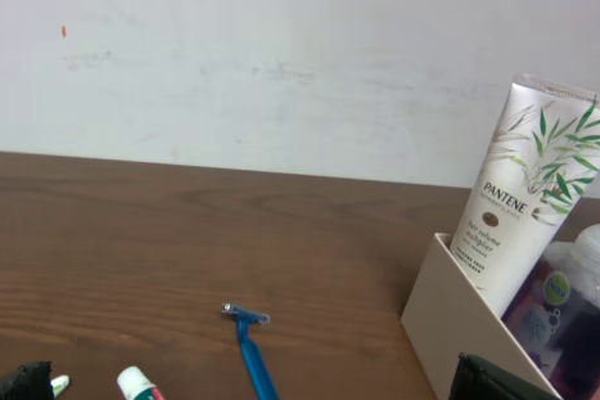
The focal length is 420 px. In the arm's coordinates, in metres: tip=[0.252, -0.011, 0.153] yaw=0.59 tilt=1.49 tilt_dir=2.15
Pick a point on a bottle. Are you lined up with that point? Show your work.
Bottle: pixel (577, 315)
Where the gripper would land, going straight down: below the image
Offset right in the image ~ 0.218 m
Offset up in the image ~ 0.130 m
Image right, in the arm's axes = (cos(yaw), sin(yaw)) = (cos(0.59), sin(0.59)) = (0.831, 0.556)
Image up, in the arm's axes = (-sin(yaw), cos(yaw)) = (-0.556, 0.831)
Move = offset right * image right + offset up * image up = 0.218 * (0.831, 0.556) + 0.130 * (-0.556, 0.831) = (0.109, 0.229) m
Goal = tip + move = (0.252, -0.011) + (0.109, 0.229) = (0.361, 0.218) m
Length of the move = sqrt(0.109**2 + 0.229**2) = 0.254 m
Lined up (within 0.02 m)? 0.254 >= 0.02, so no
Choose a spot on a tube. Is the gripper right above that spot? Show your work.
Tube: pixel (563, 127)
Where the gripper would land, going straight down: below the image
Offset right in the image ~ 0.178 m
Offset up in the image ~ 0.166 m
Image right, in the arm's axes = (cos(yaw), sin(yaw)) = (cos(0.59), sin(0.59)) = (0.831, 0.556)
Image up, in the arm's axes = (-sin(yaw), cos(yaw)) = (-0.556, 0.831)
Move = offset right * image right + offset up * image up = 0.178 * (0.831, 0.556) + 0.166 * (-0.556, 0.831) = (0.056, 0.237) m
Goal = tip + move = (0.252, -0.011) + (0.056, 0.237) = (0.308, 0.226) m
Length of the move = sqrt(0.056**2 + 0.237**2) = 0.244 m
Lined up (within 0.02 m)? 0.244 >= 0.02, so no
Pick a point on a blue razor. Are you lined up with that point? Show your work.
Blue razor: pixel (246, 317)
Where the gripper would land, going straight down: below the image
Offset right in the image ~ 0.021 m
Offset up in the image ~ 0.201 m
Image right, in the arm's axes = (cos(yaw), sin(yaw)) = (cos(0.59), sin(0.59)) = (0.831, 0.556)
Image up, in the arm's axes = (-sin(yaw), cos(yaw)) = (-0.556, 0.831)
Move = offset right * image right + offset up * image up = 0.021 * (0.831, 0.556) + 0.201 * (-0.556, 0.831) = (-0.094, 0.179) m
Goal = tip + move = (0.252, -0.011) + (-0.094, 0.179) = (0.158, 0.168) m
Length of the move = sqrt((-0.094)**2 + 0.179**2) = 0.202 m
Lined up (within 0.02 m)? 0.202 >= 0.02, so no
